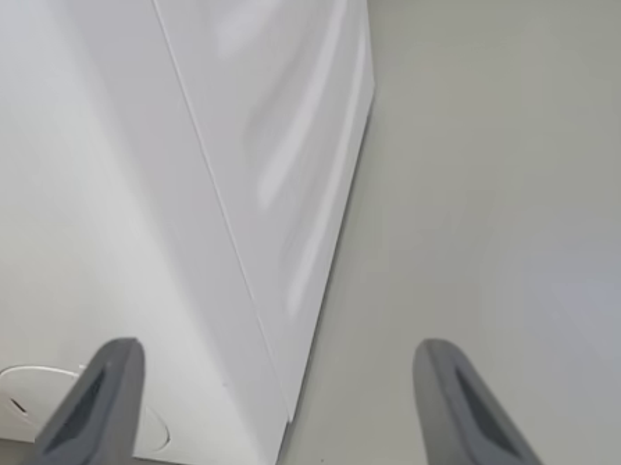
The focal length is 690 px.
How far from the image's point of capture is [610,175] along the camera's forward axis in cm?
54.9

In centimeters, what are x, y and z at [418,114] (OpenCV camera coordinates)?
(9.9, -10.9, 64.2)

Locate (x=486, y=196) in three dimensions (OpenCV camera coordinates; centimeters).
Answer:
(13.9, -2.9, 55.7)

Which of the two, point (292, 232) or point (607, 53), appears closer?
point (292, 232)

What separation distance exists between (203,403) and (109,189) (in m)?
0.149

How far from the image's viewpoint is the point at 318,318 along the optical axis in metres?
0.490

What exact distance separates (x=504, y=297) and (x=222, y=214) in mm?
261

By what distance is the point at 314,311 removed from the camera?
1.547 ft

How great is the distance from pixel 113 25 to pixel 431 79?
1.662 feet

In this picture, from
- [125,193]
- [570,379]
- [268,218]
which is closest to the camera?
[125,193]

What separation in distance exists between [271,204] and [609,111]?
376mm

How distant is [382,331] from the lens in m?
0.482

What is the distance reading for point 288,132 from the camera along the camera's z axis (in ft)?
1.265

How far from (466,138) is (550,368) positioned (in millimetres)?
239

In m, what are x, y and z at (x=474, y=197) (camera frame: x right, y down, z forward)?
(0.130, -0.028, 0.559)

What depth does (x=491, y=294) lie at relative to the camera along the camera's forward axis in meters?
0.488

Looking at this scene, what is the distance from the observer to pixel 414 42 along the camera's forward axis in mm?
727

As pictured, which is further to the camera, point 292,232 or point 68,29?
point 292,232

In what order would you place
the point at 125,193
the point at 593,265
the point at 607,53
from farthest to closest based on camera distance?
the point at 607,53 > the point at 593,265 > the point at 125,193

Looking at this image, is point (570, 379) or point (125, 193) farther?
point (570, 379)

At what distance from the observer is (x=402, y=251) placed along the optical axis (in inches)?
20.89

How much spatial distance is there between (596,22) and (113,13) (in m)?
0.611

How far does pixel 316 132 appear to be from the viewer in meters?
0.444
